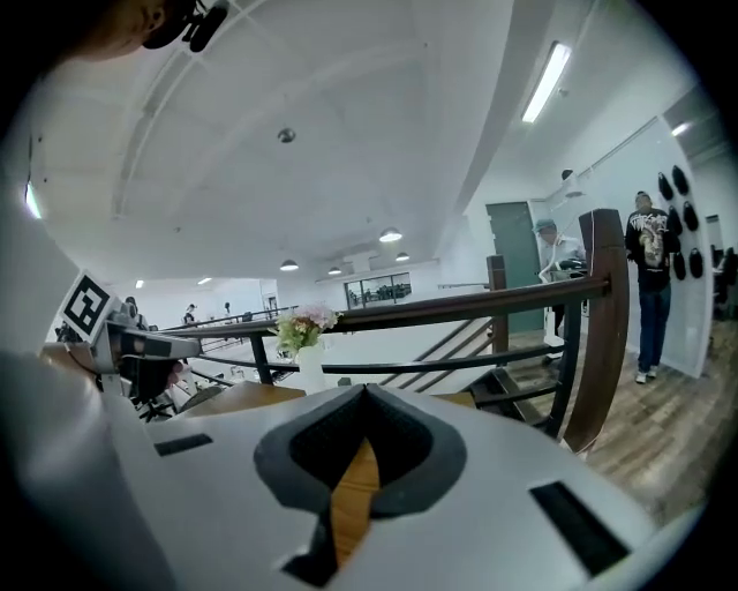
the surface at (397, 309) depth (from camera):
0.57 m
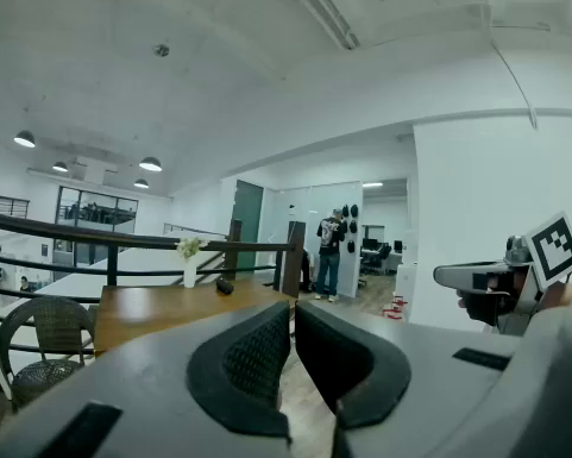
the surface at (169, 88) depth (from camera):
2.36 m
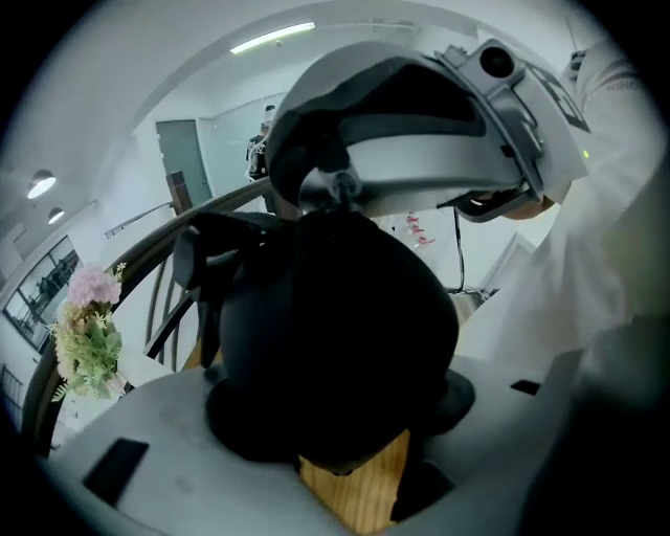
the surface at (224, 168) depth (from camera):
2.40 m
